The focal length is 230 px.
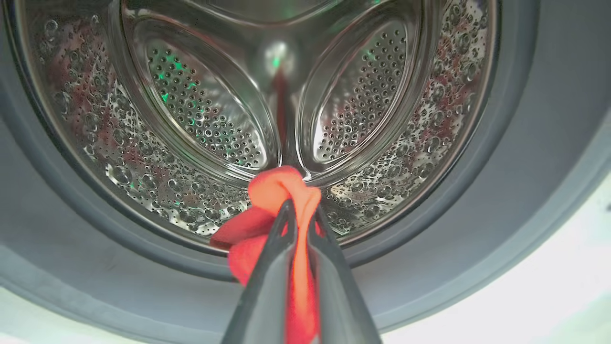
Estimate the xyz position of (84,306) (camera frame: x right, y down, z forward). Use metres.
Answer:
(-0.126, 0.068, 0.125)

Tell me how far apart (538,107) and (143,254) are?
9.59 inches

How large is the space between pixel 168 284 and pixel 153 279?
0.010 m

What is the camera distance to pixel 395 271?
5.71 inches

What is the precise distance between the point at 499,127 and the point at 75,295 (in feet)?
0.797

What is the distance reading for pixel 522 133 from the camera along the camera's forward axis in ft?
0.337

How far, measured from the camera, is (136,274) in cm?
15.1

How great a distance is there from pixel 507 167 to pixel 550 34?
0.057 meters

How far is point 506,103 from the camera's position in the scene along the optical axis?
0.349 feet

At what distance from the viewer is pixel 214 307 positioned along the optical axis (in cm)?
15.5

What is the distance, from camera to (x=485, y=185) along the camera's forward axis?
12.0cm

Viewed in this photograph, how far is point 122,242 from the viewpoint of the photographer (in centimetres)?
16.5

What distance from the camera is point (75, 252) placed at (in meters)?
0.136

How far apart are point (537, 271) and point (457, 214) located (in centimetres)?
9.1

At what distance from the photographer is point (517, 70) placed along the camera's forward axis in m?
0.099

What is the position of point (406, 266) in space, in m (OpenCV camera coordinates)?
(0.061, 0.050, 0.142)

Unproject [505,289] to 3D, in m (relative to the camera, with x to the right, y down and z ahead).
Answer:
(0.147, 0.077, 0.167)
